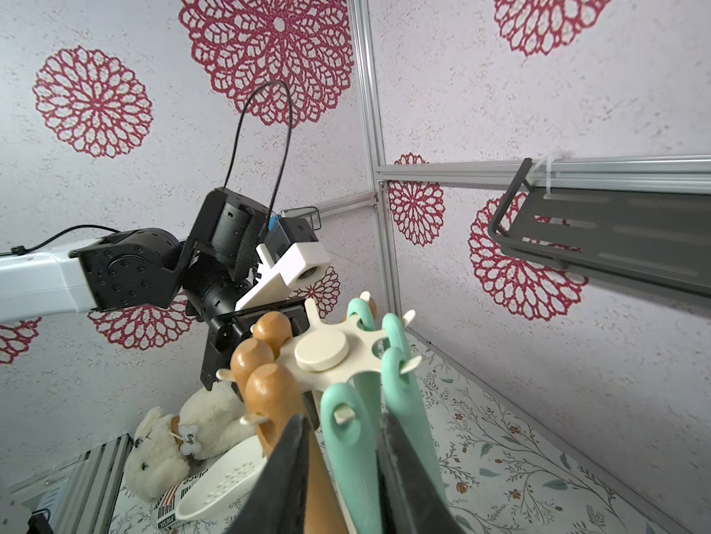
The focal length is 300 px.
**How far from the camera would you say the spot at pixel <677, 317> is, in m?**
around 0.370 meters

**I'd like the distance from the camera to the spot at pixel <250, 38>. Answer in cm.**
around 60.3 centimeters

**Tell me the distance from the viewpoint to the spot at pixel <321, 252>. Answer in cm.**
around 22.6 centimeters

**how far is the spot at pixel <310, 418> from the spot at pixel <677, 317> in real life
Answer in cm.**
around 44.5 centimeters

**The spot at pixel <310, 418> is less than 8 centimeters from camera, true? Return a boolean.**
false

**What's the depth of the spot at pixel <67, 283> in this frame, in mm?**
around 247 millimeters

